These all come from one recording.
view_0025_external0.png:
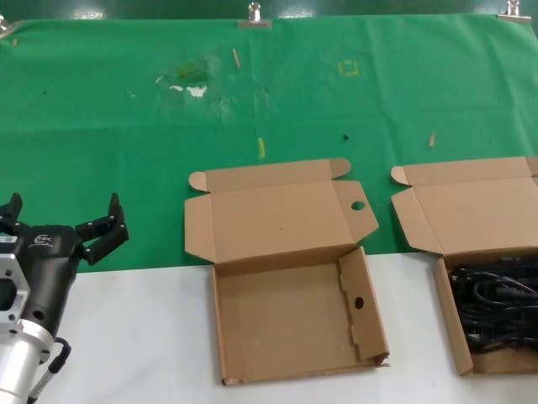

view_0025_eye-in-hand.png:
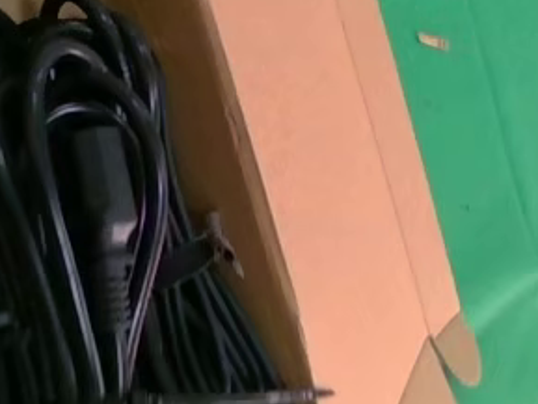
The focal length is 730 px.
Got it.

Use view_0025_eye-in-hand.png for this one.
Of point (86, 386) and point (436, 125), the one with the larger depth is point (436, 125).
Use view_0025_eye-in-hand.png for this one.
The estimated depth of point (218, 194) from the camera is 27.7 centimeters.
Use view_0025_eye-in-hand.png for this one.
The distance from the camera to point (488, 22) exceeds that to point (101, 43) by 32.5 centimeters.
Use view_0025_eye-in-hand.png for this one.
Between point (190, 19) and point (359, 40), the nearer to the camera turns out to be point (190, 19).
